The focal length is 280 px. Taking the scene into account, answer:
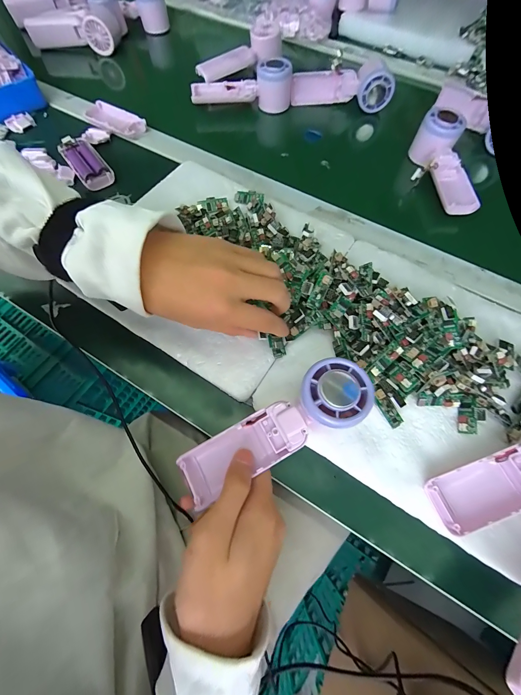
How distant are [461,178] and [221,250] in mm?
390

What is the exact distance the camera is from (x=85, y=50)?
56.4 cm

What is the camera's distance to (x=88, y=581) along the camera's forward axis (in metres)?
0.222

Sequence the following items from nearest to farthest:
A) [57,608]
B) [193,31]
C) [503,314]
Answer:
[57,608], [503,314], [193,31]

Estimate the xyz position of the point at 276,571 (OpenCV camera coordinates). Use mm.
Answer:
(18, 251, 317)

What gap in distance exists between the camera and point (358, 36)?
1.911ft

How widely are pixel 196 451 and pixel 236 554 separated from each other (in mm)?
80

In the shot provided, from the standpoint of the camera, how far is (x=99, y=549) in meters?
0.241

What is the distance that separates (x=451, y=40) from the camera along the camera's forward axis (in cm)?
52.1

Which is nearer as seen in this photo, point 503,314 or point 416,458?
point 416,458

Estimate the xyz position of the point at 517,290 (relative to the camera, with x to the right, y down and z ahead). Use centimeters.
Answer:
(30.5, -6.8, 33.5)

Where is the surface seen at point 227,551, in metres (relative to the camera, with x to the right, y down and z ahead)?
(-0.022, 0.133, 0.185)

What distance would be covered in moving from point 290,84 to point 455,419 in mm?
557

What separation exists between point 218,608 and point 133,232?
25.0cm

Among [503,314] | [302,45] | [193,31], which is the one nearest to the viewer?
[503,314]

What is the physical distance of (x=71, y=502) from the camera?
254 millimetres

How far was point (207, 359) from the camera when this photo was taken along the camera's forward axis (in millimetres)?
288

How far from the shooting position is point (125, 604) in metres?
0.249

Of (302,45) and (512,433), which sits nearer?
(512,433)

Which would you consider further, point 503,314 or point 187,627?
point 503,314

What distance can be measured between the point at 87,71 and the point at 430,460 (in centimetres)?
91.1

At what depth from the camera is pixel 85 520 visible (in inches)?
9.54

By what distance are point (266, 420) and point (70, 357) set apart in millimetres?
609
